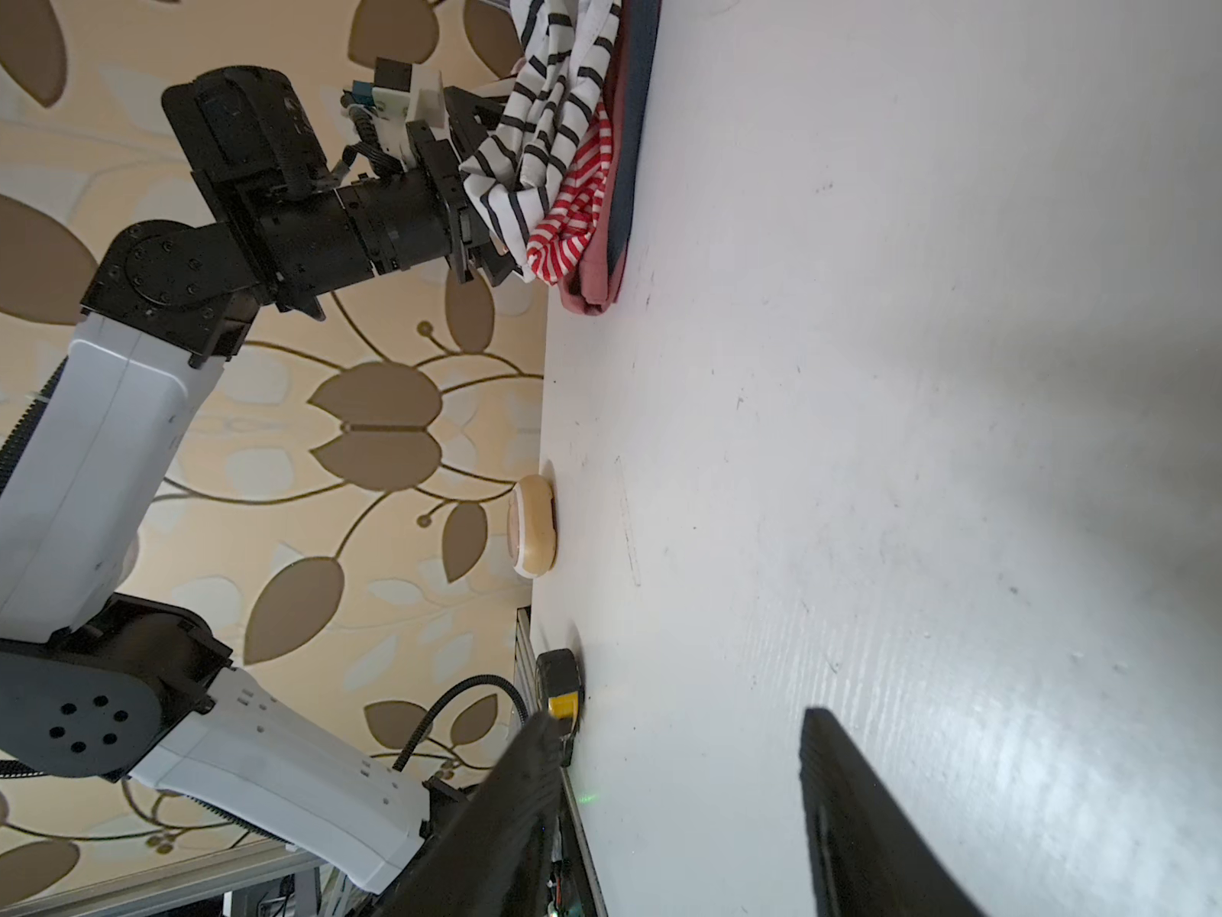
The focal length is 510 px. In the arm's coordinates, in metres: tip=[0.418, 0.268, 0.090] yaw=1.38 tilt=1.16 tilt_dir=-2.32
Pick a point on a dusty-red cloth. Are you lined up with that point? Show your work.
Dusty-red cloth: at (592, 288)
Spot straight below the gripper: (950, 673)
Offset right in the image ≈ -0.251 m
Offset up in the image ≈ 0.169 m
Image right, in the arm's axes = (cos(yaw), sin(yaw)) = (cos(1.38), sin(1.38)) = (0.190, 0.982)
Image up, in the arm's axes = (-sin(yaw), cos(yaw)) = (-0.982, 0.190)
Move = offset right · image right + offset up · image up = -0.251 · (0.190, 0.982) + 0.169 · (-0.982, 0.190) = (-0.214, -0.214) m
Target = tip + move = (0.418, 0.268) + (-0.214, -0.214) = (0.204, 0.054) m
Length of the move = √((-0.214)² + (-0.214)²) = 0.303 m
Lined up (within 0.02 m)? 0.303 ≥ 0.02, so no
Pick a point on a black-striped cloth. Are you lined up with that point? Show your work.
Black-striped cloth: at (515, 170)
Spot straight below the gripper: (950, 673)
Offset right in the image ≈ -0.261 m
Offset up in the image ≈ 0.240 m
Image right, in the arm's axes = (cos(yaw), sin(yaw)) = (cos(1.38), sin(1.38)) = (0.190, 0.982)
Image up, in the arm's axes = (-sin(yaw), cos(yaw)) = (-0.982, 0.190)
Move = offset right · image right + offset up · image up = -0.261 · (0.190, 0.982) + 0.240 · (-0.982, 0.190) = (-0.285, -0.211) m
Target = tip + move = (0.418, 0.268) + (-0.285, -0.211) = (0.133, 0.057) m
Length of the move = √((-0.285)² + (-0.211)²) = 0.355 m
Lined up (within 0.02 m)? 0.355 ≥ 0.02, so no
